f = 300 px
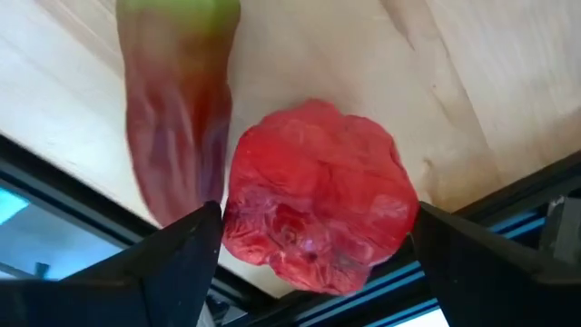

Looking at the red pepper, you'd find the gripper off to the right in this shot.
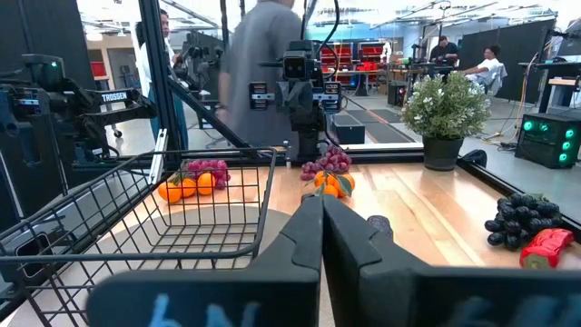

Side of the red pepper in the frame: right.
